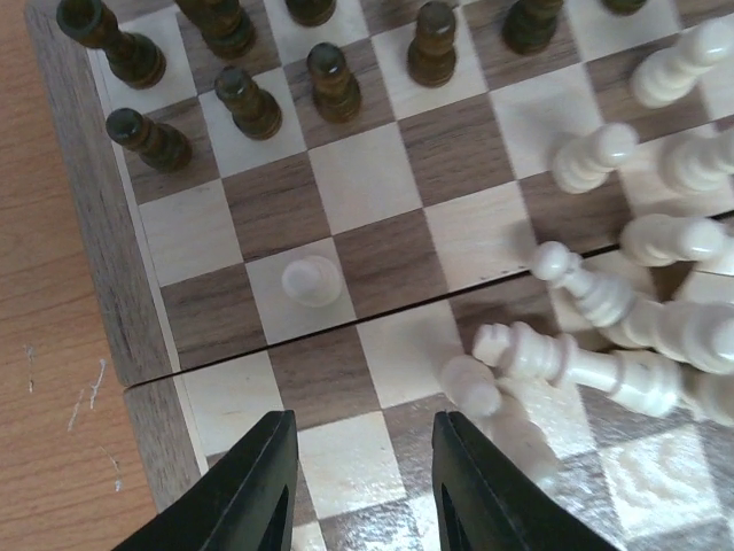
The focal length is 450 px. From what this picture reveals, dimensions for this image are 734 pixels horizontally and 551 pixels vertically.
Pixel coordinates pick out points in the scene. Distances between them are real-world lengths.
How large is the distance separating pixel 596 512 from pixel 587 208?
9.5cm

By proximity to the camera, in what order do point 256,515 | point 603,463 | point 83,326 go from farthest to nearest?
point 83,326 → point 603,463 → point 256,515

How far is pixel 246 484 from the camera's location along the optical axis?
2.47 inches

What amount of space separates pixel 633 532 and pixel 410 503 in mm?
70

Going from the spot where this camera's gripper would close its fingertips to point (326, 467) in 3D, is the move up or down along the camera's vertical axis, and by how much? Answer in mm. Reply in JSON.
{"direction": "down", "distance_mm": 28}

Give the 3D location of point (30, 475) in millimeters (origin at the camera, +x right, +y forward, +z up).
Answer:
(-136, 182, -81)

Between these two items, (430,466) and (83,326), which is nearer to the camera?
(430,466)

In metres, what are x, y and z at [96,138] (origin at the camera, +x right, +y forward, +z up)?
(-0.092, 0.154, 0.048)

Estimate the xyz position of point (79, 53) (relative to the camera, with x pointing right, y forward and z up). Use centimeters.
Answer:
(-9.9, 15.5, 7.8)

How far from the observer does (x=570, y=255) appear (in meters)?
0.126

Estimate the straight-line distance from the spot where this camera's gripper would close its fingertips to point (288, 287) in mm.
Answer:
46

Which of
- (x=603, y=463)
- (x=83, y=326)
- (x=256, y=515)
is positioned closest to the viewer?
(x=256, y=515)

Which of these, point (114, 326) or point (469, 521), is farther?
point (114, 326)

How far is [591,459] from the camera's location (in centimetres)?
13.9

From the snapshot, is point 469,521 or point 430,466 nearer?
point 469,521

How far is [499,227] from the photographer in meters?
0.141

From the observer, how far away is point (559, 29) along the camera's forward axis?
0.463 ft

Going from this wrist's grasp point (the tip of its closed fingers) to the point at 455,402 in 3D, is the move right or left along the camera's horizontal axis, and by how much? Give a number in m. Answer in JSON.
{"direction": "right", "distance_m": 0.024}

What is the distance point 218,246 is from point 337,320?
4.7cm

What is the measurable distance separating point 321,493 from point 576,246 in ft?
0.372

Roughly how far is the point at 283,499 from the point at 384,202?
3.64 inches

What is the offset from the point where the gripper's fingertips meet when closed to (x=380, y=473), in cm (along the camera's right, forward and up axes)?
(0.5, 4.9, -2.9)

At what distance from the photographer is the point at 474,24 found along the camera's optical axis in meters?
0.143

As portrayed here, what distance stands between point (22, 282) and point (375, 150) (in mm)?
156

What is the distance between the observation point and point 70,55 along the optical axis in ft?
0.508

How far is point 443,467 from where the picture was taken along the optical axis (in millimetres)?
86

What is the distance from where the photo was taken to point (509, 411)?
13.8cm
